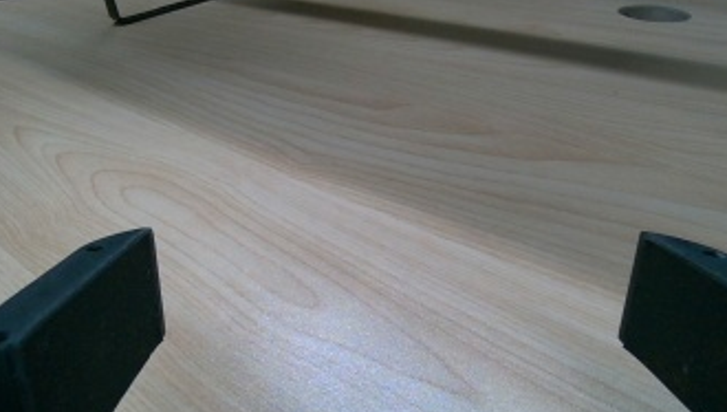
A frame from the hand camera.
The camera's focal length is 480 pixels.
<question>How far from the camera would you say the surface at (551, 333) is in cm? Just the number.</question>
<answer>18.9</answer>
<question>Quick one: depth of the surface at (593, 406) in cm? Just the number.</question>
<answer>16.4</answer>
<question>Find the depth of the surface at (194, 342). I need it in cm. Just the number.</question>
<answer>18.6</answer>
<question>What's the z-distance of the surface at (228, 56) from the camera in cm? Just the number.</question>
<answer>45.2</answer>
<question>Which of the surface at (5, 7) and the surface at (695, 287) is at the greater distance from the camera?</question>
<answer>surface at (5, 7)</answer>
